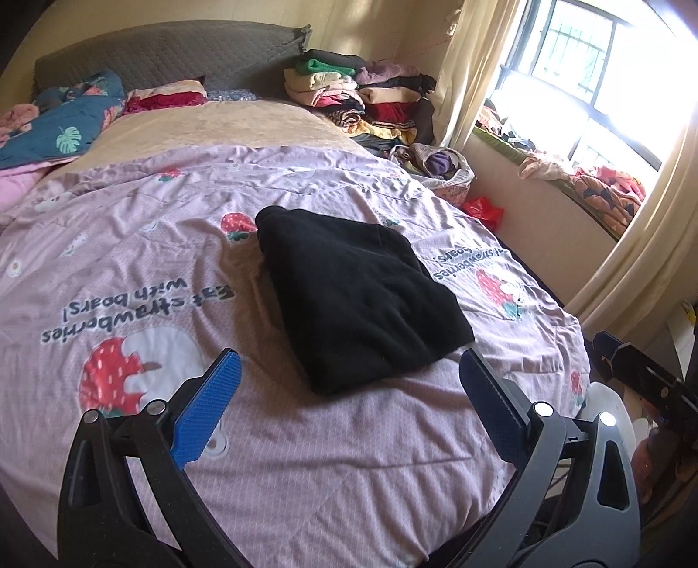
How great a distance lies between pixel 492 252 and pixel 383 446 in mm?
479

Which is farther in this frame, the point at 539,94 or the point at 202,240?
the point at 539,94

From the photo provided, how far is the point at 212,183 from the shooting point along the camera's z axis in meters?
0.46

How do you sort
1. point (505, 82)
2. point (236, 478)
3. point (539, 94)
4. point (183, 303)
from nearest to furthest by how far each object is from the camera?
point (236, 478) → point (183, 303) → point (539, 94) → point (505, 82)

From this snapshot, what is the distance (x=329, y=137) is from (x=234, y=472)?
1.04 metres

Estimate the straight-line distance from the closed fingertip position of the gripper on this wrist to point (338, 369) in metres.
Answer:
0.09

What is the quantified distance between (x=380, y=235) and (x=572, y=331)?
45.5 centimetres

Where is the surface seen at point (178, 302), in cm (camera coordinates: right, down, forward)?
(-19.0, 2.6, 25.8)

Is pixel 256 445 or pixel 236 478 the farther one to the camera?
pixel 256 445

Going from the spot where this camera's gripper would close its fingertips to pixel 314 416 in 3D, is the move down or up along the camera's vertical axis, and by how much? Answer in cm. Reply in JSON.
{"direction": "down", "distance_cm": 8.5}

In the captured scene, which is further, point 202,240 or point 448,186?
point 448,186

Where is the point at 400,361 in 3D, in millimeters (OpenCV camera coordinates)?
(49, 78, 241)

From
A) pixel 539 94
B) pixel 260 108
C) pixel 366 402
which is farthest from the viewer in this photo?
pixel 539 94

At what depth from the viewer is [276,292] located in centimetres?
27.4

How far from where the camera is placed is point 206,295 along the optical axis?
275 millimetres

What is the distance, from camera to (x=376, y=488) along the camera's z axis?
0.585 ft

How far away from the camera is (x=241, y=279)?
0.31m

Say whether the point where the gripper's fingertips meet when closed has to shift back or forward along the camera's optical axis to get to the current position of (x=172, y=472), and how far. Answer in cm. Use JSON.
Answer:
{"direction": "back", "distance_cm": 9.1}

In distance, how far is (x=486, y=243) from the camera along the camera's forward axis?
586mm

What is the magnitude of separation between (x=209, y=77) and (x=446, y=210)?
1.77m

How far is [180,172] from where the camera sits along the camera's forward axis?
18.06 inches

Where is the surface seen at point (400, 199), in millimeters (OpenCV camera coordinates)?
(127, -193, 627)

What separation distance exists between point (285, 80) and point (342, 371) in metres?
2.01

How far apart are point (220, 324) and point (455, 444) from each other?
0.27 metres

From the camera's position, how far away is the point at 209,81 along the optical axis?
1257mm

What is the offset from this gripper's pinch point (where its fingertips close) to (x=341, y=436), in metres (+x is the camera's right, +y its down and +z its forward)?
(-0.005, 0.101, 0.074)

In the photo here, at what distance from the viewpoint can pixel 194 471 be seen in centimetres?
14.4
